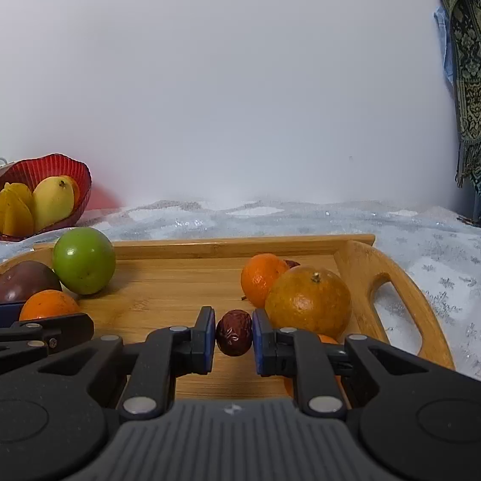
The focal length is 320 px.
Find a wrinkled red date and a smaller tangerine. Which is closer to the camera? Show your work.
Wrinkled red date: at (234, 332), depth ≈ 12.8 cm
Smaller tangerine: at (261, 278), depth ≈ 21.7 cm
Depths: 12.8 < 21.7
Closer to the camera: wrinkled red date
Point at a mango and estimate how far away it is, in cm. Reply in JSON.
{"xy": [53, 202], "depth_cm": 42.2}
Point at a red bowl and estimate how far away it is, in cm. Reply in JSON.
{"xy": [67, 165], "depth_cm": 53.0}
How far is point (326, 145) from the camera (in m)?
0.552
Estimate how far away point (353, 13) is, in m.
0.443
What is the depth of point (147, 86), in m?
0.532
